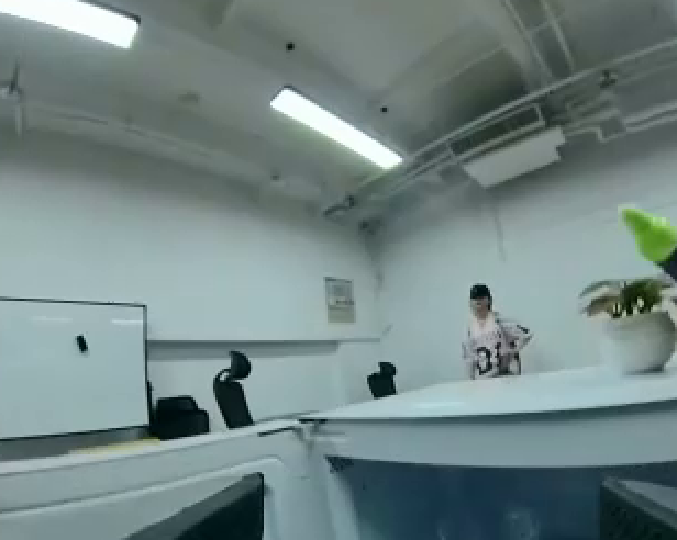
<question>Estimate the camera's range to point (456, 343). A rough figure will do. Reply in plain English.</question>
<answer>Roughly 3.7 metres.</answer>
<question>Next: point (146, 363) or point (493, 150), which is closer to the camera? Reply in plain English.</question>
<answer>Point (146, 363), it seems.</answer>
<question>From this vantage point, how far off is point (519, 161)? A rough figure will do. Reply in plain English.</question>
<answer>I'd say 3.0 metres.</answer>
